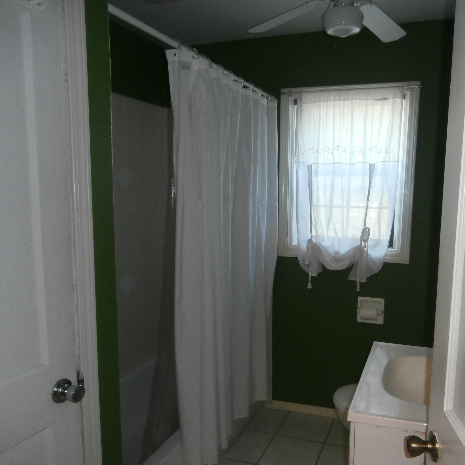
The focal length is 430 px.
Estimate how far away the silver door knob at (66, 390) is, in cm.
119.4
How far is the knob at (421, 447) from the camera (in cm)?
98.0
